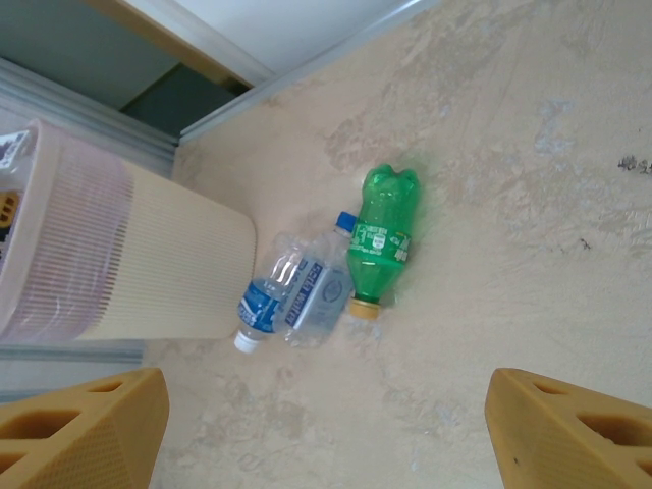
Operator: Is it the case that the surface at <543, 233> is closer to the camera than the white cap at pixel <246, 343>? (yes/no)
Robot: Yes.
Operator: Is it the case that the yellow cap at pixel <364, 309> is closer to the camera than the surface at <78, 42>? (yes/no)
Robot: Yes.
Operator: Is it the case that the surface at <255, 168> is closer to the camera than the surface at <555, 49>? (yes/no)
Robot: No.
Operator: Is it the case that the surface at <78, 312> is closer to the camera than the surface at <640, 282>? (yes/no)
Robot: No.
